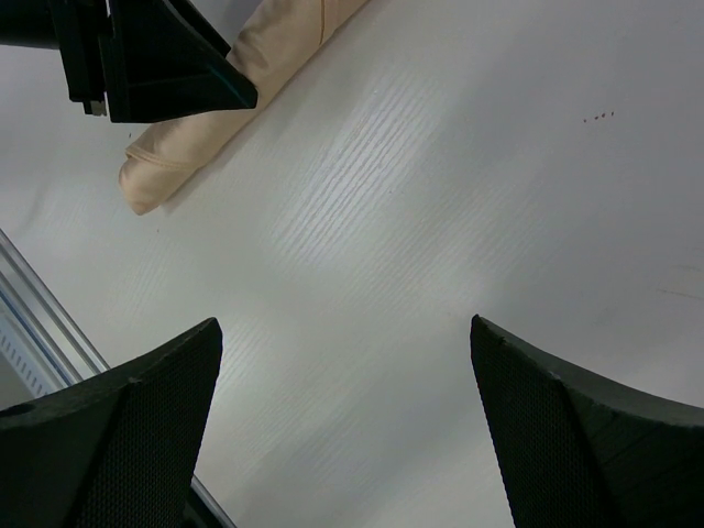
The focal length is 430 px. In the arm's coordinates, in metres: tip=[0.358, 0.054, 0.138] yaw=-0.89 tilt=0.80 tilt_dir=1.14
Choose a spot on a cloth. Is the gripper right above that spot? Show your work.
Cloth: at (284, 32)
Where the gripper would land: (433, 267)
Error right in the image ≈ -0.082 m
Error up in the image ≈ 0.137 m
Image right, in the arm's axes = (cos(yaw), sin(yaw)) = (cos(-0.89), sin(-0.89)) = (0.629, -0.777)
Image up, in the arm's axes = (-sin(yaw), cos(yaw)) = (0.777, 0.629)
Move = error right * image right + error up * image up = -0.082 * (0.629, -0.777) + 0.137 * (0.777, 0.629) = (0.055, 0.150) m
New position = tip + move = (0.358, 0.054) + (0.055, 0.150) = (0.413, 0.204) m
Length of the move = sqrt(0.055^2 + 0.150^2) = 0.160 m
Lined up (within 0.02 m)? 0.160 >= 0.02, so no
